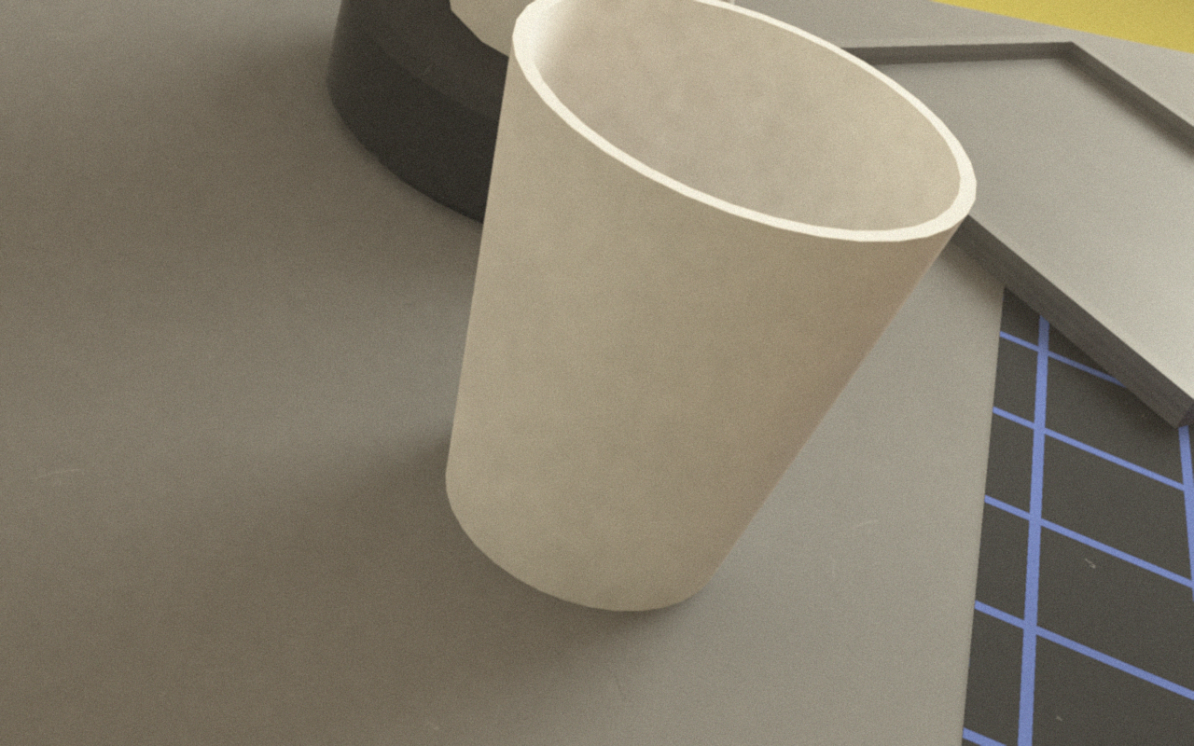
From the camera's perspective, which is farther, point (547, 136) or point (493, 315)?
point (493, 315)

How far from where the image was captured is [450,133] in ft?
1.37

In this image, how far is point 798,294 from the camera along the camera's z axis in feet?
0.89

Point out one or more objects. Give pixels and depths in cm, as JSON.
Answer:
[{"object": "cup", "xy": [673, 292], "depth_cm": 27.2}]

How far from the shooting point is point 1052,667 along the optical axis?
35.5cm

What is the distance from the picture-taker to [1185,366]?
479 millimetres

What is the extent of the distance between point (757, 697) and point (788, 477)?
73 mm

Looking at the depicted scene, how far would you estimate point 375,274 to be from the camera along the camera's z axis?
1.300 feet

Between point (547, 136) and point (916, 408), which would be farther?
point (916, 408)

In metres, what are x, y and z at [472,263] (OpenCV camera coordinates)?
(-0.031, -0.027, 0.413)

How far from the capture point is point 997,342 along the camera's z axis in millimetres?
464

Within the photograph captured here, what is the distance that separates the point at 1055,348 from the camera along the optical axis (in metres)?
0.47

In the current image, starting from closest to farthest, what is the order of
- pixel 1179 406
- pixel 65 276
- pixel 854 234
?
pixel 854 234 → pixel 65 276 → pixel 1179 406

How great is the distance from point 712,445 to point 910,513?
0.345ft

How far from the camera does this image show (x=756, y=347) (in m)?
0.28

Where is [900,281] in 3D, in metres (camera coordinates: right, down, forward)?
(0.052, -0.016, 0.282)

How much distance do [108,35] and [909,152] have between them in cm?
23.7
